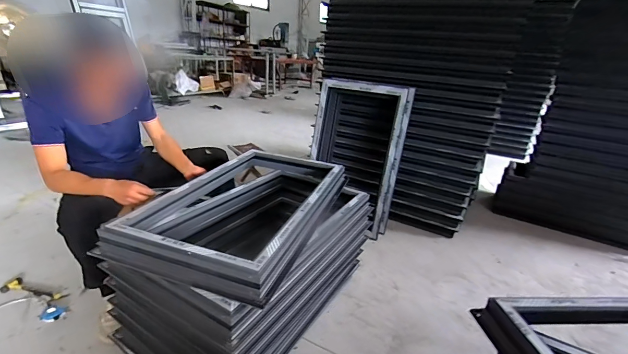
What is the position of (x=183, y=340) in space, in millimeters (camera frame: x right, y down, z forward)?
(-352, 441, 871)

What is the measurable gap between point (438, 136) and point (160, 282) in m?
1.737

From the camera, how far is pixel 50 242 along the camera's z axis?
1657 millimetres

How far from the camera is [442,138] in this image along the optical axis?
2.008 meters

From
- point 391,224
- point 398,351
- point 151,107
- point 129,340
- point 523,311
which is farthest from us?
point 391,224

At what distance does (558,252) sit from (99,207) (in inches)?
101.27

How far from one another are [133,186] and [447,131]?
1726 mm

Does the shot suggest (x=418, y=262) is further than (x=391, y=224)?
No

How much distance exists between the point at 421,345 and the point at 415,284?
0.362m

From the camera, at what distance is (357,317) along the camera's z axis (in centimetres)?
136.1

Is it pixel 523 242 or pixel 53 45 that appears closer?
pixel 53 45

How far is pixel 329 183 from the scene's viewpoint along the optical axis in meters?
1.318

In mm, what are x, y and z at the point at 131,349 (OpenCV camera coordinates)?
(-606, 570, 1068)

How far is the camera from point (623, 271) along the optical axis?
1.828 m

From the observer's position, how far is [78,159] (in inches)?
52.38

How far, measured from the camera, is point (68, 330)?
3.973 feet

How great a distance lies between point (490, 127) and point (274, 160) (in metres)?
1.284

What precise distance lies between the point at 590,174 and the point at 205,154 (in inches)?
97.81

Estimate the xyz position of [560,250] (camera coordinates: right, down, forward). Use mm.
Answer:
(1595, 477, 2080)

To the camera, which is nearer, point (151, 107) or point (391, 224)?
point (151, 107)

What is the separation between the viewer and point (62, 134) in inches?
48.27

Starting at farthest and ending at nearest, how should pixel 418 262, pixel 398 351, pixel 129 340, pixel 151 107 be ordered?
pixel 418 262, pixel 151 107, pixel 398 351, pixel 129 340

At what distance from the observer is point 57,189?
1156 mm
